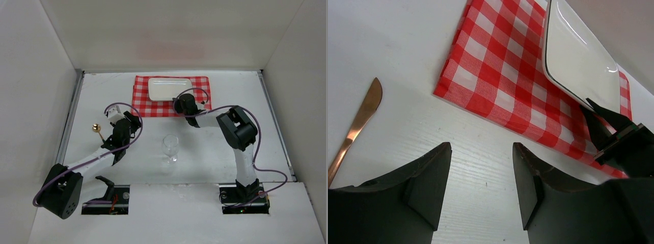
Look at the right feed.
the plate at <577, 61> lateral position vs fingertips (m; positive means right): +0.155
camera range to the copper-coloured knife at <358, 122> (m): 0.200
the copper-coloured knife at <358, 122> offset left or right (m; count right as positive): -0.129
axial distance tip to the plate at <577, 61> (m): 0.220
